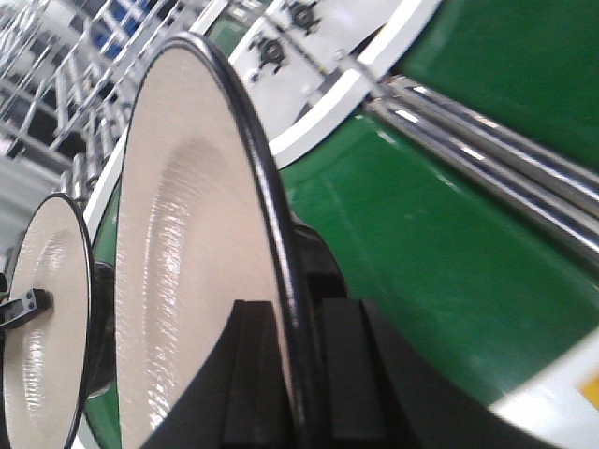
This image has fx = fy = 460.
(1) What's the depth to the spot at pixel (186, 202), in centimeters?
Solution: Around 22.0 cm
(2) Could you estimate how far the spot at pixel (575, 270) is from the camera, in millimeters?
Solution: Around 386 mm
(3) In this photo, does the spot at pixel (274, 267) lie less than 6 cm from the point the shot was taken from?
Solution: No
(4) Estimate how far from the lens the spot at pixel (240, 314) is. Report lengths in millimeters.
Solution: Around 104 mm
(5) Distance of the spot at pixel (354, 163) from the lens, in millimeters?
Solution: Around 661 mm
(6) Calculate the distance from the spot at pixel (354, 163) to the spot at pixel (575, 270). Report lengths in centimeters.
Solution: Around 33.4 cm
